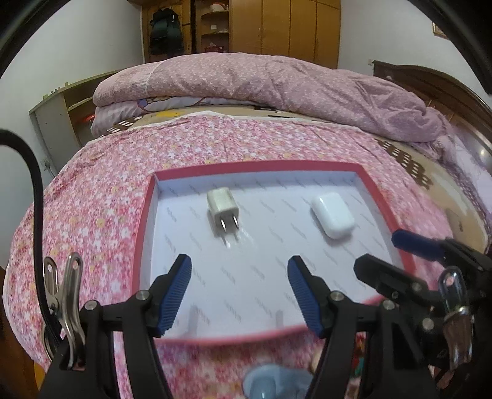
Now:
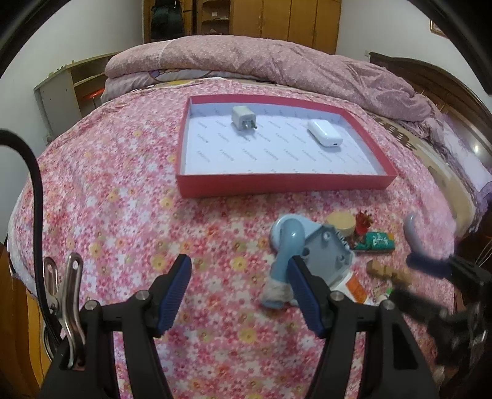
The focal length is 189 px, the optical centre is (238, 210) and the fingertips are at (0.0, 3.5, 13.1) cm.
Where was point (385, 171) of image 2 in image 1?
[403, 262]
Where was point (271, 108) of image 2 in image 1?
[264, 176]
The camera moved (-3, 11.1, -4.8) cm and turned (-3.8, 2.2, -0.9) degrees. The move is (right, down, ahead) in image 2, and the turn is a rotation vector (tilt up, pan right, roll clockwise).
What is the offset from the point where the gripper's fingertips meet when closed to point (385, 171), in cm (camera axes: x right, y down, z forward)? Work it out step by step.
In image 1: (403, 262)
Lens distortion: too large to triangulate
Depth by eye ≈ 21.0 cm
Right of the camera ≈ 21.7 cm
Down from the camera ≈ -5.7 cm
From the fingertips = (right, down, depth) - fingertips = (21.7, -5.7, 21.0) - (0.0, 3.5, 13.1) = (21.7, -9.2, 7.9) cm
Between the fingers? no
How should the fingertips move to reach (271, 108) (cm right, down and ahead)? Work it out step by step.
In image 1: (264, 176)
Lens distortion: too large to triangulate
Depth by eye ≈ 27.3 cm
Right of the camera ≈ 5.5 cm
Down from the camera ≈ -16.7 cm
From the fingertips = (right, down, depth) - fingertips = (5.5, -16.7, 27.3) - (0.0, 3.5, 13.1) = (5.5, -20.2, 14.2) cm
Between the fingers? no
